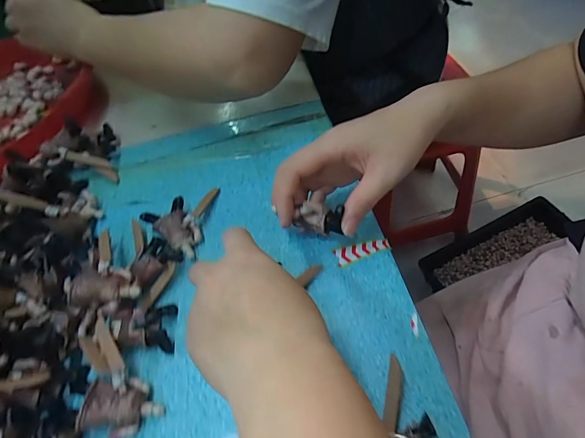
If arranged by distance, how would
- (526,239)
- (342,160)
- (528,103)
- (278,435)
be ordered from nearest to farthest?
(278,435)
(342,160)
(528,103)
(526,239)

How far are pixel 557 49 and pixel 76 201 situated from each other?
18.86 inches

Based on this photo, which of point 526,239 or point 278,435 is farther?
point 526,239

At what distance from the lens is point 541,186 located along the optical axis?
3.797ft

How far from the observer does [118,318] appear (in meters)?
0.285

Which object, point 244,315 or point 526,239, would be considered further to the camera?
point 526,239

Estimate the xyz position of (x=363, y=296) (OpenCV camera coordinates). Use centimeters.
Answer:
(5.6, 6.0, 27.9)

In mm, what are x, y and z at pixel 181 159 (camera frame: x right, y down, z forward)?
(-117, -64, 401)

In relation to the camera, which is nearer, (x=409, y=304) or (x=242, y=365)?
(x=242, y=365)

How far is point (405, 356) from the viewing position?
249 millimetres

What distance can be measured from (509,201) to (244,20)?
3.788 ft

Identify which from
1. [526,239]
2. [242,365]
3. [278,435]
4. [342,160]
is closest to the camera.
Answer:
[278,435]

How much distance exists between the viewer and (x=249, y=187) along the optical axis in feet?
1.190

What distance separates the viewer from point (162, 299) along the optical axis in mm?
299

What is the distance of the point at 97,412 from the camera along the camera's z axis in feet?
0.789

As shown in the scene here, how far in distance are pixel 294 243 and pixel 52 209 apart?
0.673ft

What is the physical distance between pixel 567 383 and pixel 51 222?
43.9 centimetres

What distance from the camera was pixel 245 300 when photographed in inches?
7.53

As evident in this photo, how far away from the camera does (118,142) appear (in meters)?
0.419

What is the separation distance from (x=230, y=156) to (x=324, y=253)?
155mm

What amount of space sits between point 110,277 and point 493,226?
103.5 centimetres

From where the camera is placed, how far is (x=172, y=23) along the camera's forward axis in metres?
0.336

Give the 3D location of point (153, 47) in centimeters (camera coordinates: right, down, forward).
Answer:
(-13.3, -16.6, 36.3)
